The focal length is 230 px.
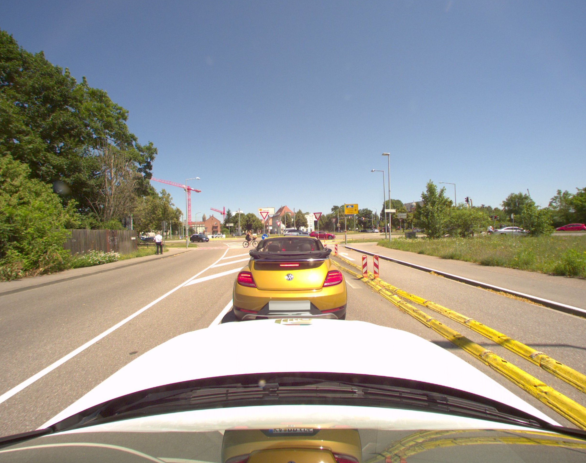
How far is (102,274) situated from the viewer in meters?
10.4

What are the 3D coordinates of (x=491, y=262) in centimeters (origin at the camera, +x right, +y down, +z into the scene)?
(717, 111, 851)

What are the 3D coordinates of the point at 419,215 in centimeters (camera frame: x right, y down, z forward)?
(1293, -165, 2402)

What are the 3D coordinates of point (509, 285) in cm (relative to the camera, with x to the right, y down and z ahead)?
(532, 131, 580)

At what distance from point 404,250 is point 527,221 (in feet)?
60.7

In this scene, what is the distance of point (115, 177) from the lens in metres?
16.7

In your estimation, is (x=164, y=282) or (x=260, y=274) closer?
(x=260, y=274)

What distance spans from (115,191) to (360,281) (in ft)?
66.6

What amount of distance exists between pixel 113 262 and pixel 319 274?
15.5m

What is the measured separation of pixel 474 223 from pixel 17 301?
29.7 metres

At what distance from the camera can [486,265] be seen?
8.57 meters

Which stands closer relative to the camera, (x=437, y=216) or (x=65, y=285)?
(x=65, y=285)

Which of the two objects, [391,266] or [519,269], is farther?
[391,266]

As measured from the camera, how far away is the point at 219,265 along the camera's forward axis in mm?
11322

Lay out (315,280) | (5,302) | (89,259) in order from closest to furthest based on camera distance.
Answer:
(315,280)
(5,302)
(89,259)

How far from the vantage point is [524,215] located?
76.2ft

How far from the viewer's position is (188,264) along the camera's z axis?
12355mm

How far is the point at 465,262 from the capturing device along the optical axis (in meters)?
9.45

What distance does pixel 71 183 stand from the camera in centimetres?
1520

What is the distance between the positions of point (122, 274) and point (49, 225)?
411cm

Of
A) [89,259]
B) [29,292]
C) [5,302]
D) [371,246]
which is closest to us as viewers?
[5,302]

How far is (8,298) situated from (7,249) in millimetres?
4465

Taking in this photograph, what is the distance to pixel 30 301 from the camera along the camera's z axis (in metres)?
5.95
